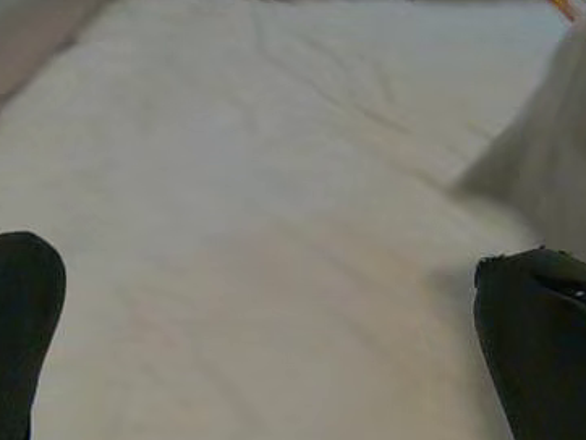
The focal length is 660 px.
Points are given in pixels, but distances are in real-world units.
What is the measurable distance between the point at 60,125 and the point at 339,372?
406 mm

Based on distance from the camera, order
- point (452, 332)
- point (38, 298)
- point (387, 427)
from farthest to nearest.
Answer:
1. point (452, 332)
2. point (387, 427)
3. point (38, 298)

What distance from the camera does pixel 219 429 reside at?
14.47 inches

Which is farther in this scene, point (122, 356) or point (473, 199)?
point (473, 199)

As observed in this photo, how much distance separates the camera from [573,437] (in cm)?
7.9

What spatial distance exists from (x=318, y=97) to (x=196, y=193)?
24.5cm

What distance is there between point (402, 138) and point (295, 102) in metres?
0.128

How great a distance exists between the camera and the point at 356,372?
416 mm

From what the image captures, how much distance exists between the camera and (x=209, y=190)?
1.889 ft

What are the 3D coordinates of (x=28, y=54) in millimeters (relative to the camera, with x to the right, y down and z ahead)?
(-315, -197, 757)

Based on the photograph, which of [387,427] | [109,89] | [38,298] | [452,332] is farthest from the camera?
[109,89]

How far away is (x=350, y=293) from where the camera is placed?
47.9 cm

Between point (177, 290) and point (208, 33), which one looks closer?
point (177, 290)

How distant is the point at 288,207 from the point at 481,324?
0.463 metres

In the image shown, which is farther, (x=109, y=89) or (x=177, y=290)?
(x=109, y=89)

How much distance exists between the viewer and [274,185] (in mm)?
594

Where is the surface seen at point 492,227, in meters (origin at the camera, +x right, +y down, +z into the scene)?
(0.163, 0.007, 0.568)

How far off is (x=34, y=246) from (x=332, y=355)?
35.1 cm

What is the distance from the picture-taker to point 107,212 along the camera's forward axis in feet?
1.748

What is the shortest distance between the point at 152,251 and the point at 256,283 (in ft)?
0.279

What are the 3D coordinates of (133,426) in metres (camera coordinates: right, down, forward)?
(-0.090, 0.116, 0.362)

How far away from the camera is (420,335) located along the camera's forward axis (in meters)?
0.451

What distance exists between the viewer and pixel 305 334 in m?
0.440
